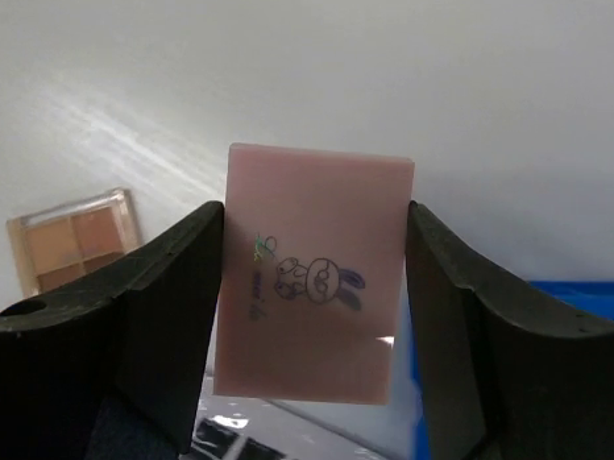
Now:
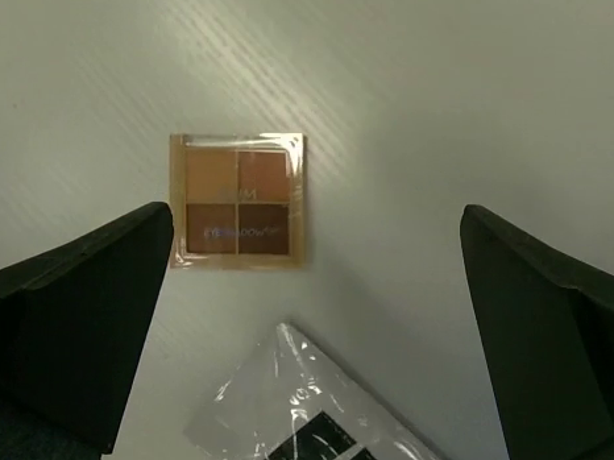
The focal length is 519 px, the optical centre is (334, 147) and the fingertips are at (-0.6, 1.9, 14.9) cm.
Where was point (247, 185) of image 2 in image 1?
[85, 243]
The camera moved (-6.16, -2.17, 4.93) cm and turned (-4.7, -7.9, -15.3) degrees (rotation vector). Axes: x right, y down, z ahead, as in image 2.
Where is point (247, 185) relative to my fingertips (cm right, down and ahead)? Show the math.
Match in image 1: (85, 243)
Lens distortion: small
With the camera's turn undone = (85, 243) rotated by (4.7, 7.9, 15.3) degrees = (159, 140)
Shift in x = 159 - 247 = -88 px
Pixels from centre = 159 - 334 = -175 px
Depth = (focal length * move right - pixels from centre * move ahead) / shift = (519 * (-6.16) - (-175) * 4.93) / (-88) = (-3197.04 - (-862.75)) / (-88) = -2334.29 / (-88) = 26.5 cm
Right of the camera = (x - centre x) * depth / focal length = (247 - 334) * 26.5 / 519 = -4.4 cm
Down from the camera = (y - centre y) * depth / focal length = (185 - 147) * 26.5 / 519 = 1.9 cm
From the fingertips = (right, down, depth) - fingertips = (-4.4, 1.9, 26.5) - (-0.6, 1.9, 14.9) = (-3.8, 0.0, 11.6) cm
If I closed now, would that point be between the fingertips? no
